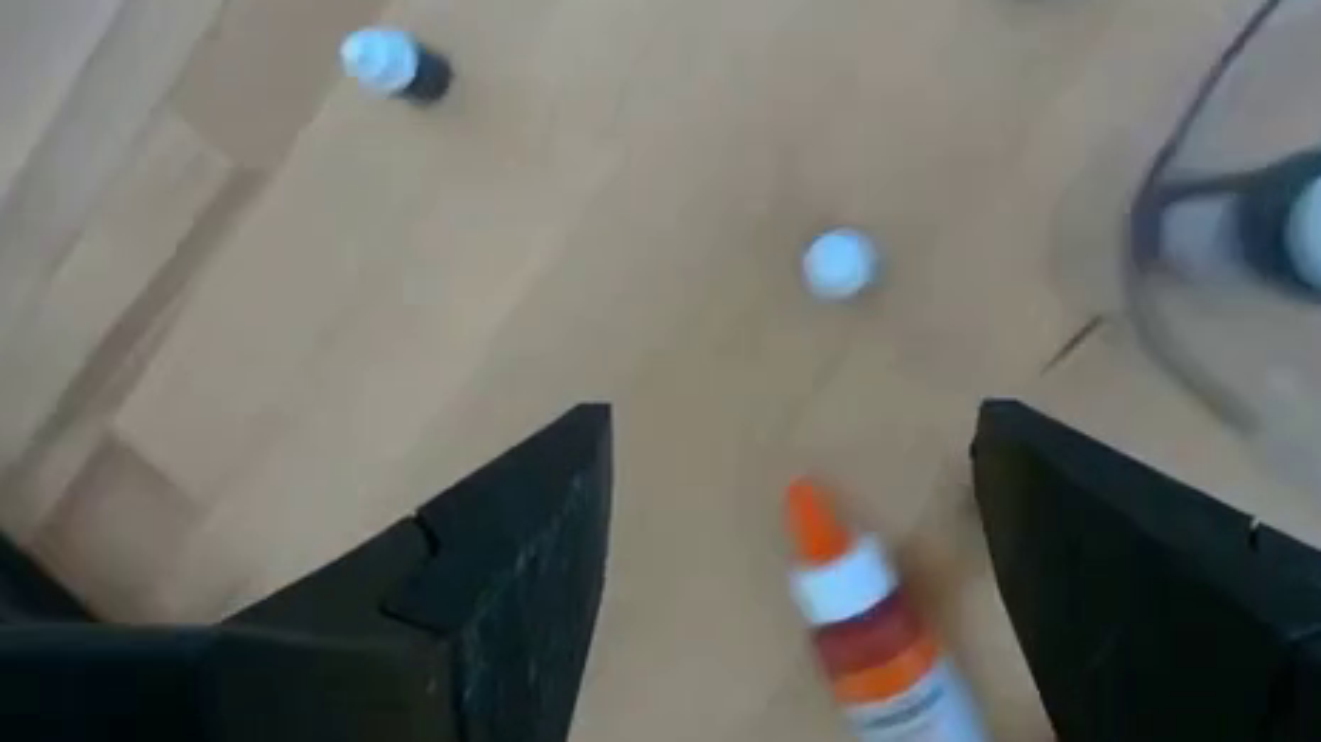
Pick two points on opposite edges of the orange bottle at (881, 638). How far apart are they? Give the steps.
True size ≈ 3.3 cm
Edge pixels: (822, 668), (924, 617)
Size in pixels = sqrt((924 - 822)^2 + (668 - 617)^2) = 114 px
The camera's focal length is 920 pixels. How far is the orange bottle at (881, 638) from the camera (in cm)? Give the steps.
Distance = focal length * true size / size in pixels = 920 * 3.3 / 114 = 26.6 cm
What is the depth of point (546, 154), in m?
0.295
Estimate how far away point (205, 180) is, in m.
0.311
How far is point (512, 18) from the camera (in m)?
0.294
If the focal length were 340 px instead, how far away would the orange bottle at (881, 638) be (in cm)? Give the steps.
Distance = focal length * true size / size in pixels = 340 * 3.3 / 114 = 9.8 cm
